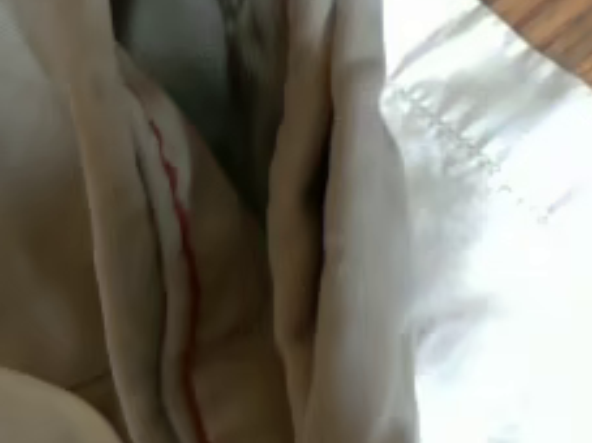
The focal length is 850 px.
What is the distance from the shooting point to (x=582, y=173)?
20.0cm

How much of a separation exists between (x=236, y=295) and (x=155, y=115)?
4.1cm

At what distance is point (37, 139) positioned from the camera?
17.5 cm

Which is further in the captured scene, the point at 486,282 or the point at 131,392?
the point at 486,282

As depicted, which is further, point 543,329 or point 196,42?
point 543,329

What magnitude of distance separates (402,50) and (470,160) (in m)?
0.030

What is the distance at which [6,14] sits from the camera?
6.68 inches

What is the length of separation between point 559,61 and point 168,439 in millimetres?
122

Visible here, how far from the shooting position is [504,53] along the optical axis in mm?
192

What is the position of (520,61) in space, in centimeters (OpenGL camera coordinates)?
(5.2, 3.7, -19.2)

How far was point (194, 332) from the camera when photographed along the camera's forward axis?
7.12 inches

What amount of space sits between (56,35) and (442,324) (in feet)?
0.346

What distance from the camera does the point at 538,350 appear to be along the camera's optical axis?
0.207 meters

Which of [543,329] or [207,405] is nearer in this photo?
[207,405]

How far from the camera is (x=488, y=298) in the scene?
0.656 feet

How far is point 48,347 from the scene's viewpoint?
18.4cm

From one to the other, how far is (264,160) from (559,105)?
0.235ft

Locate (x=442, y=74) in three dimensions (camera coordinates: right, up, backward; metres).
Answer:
(0.033, 0.033, -0.190)

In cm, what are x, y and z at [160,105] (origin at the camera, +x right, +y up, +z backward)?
(-2.7, 2.4, -17.4)

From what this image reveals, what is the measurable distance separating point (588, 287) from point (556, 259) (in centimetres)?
1.2

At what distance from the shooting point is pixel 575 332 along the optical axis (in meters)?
0.209
